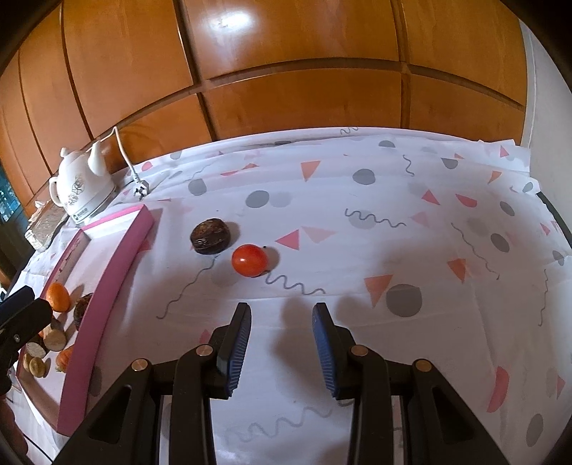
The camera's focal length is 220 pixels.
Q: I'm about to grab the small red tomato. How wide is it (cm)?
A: 3.0 centimeters
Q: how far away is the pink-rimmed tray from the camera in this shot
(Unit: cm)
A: 23.9 centimeters
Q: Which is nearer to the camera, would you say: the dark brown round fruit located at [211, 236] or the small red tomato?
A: The small red tomato
